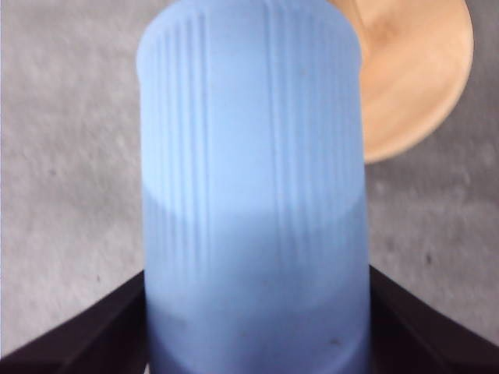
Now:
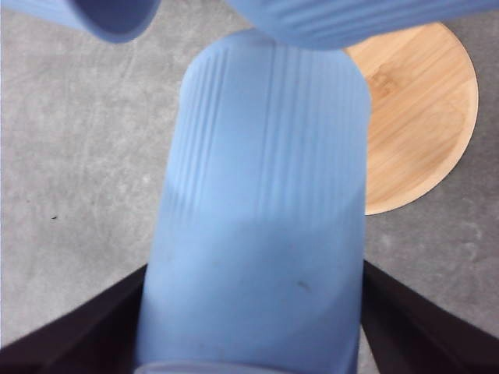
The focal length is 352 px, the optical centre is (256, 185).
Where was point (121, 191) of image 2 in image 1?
[120, 144]
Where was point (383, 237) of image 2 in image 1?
[378, 184]
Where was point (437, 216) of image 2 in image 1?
[429, 163]
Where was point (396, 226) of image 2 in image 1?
[390, 173]
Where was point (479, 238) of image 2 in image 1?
[467, 182]
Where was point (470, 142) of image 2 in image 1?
[464, 92]
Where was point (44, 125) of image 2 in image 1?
[38, 80]
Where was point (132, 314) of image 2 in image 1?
on the gripper
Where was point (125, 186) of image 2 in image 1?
[124, 139]
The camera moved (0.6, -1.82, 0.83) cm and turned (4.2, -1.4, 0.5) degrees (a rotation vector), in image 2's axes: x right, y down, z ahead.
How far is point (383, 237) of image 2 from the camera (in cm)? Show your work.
Match in image 1: (378, 184)
Lens distortion: small
Corrected for the turn = (378, 184) rotated by (-4.2, 1.4, -0.5) degrees = (388, 209)
Parallax in y = 209 − 237 = -28 px
Pixels from centre = 209 − 185 = 24 px
Depth = (focal length × move down − pixels from centre × move ahead) ÷ parallax = (352 × (-1.82) − 24 × 0.83) ÷ (-28) = (-640.64 − 19.92) ÷ (-28) = -660.56 ÷ (-28) = 23.6 cm
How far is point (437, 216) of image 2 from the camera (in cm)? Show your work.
Match in image 1: (429, 163)
Lens distortion: small
Corrected for the turn = (429, 163) rotated by (-4.2, 1.4, -0.5) degrees = (439, 187)
Parallax in y = 187 − 216 = -29 px
Pixels from centre = 187 − 185 = 2 px
Depth = (focal length × move down − pixels from centre × move ahead) ÷ parallax = (352 × (-1.82) − 2 × 0.83) ÷ (-29) = (-640.64 − 1.66) ÷ (-29) = -642.3 ÷ (-29) = 22.1 cm
